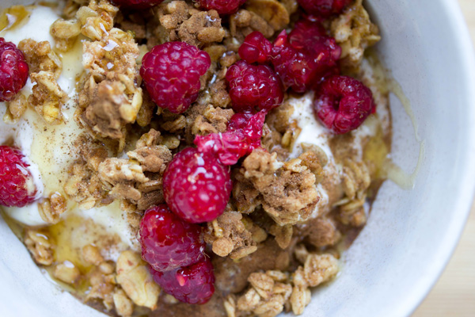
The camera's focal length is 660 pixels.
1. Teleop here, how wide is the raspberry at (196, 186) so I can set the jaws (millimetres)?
19
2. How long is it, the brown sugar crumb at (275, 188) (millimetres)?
25
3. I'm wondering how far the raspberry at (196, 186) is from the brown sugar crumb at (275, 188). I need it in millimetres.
25
